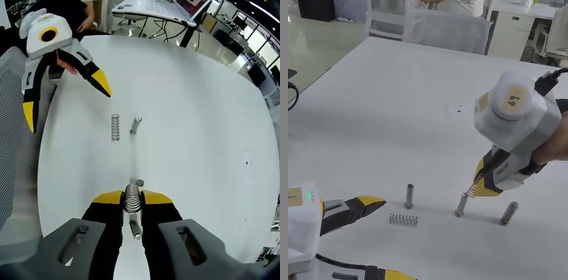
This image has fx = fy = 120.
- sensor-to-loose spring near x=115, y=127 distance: 0.241 meters
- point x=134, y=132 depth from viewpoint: 0.239 meters
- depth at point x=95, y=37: 0.332 meters
